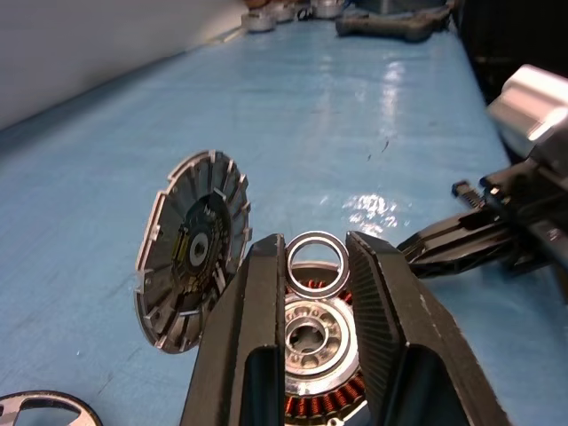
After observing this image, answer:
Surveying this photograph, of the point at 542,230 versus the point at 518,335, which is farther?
the point at 518,335

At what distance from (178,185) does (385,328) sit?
0.247 ft

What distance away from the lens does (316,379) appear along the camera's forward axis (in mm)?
150

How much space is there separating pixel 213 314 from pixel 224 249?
85 millimetres

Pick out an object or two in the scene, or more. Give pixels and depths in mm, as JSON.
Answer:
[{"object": "lid", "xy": [192, 248], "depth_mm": 128}]

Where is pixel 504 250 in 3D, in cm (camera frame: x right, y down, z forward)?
(12.5, 1.9, 19.4)

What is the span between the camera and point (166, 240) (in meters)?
0.11

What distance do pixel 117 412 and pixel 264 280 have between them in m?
0.17

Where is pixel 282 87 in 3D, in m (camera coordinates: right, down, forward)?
(0.001, -0.208, 0.562)

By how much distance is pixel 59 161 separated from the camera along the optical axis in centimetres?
43.9

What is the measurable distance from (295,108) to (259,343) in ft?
1.51

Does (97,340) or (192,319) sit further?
(97,340)

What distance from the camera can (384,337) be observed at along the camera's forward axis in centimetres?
6.7

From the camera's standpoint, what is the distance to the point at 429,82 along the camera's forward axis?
526 mm

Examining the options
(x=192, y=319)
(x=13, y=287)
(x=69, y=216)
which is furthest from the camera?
(x=69, y=216)

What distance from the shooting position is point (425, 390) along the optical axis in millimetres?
63

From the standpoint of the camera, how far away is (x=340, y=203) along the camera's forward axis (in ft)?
1.02

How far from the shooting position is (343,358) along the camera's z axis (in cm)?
15.5
